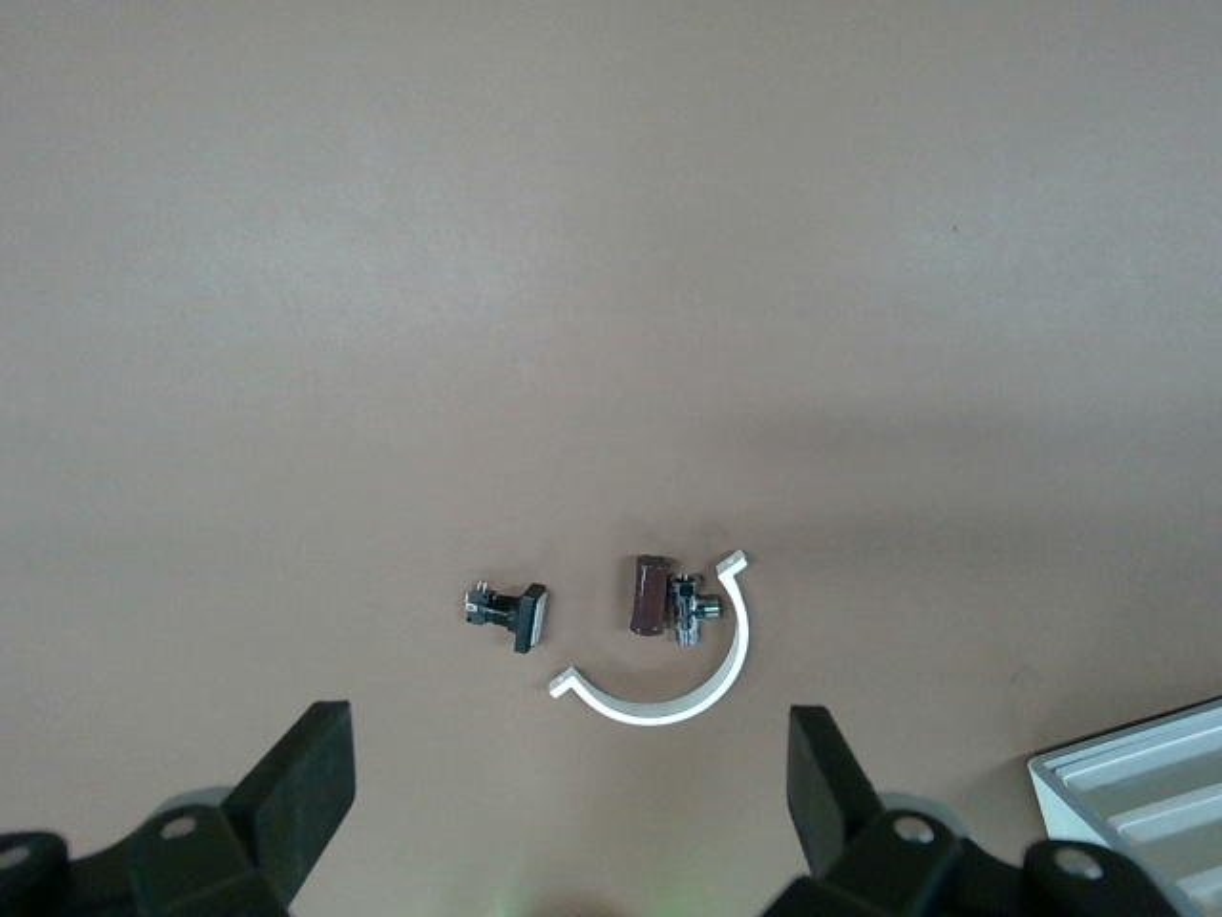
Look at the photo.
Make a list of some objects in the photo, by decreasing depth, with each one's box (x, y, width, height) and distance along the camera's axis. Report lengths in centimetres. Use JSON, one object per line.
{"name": "white curved plastic part", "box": [548, 550, 200, 176], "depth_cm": 62.8}
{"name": "white plastic tray", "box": [1029, 699, 193, 218], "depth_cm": 62.0}
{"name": "black metal fitting", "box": [670, 575, 52, 73], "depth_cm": 60.7}
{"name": "black metal fitting", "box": [466, 583, 82, 70], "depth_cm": 60.3}
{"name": "dark brown cylinder", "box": [630, 556, 40, 80], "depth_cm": 60.1}

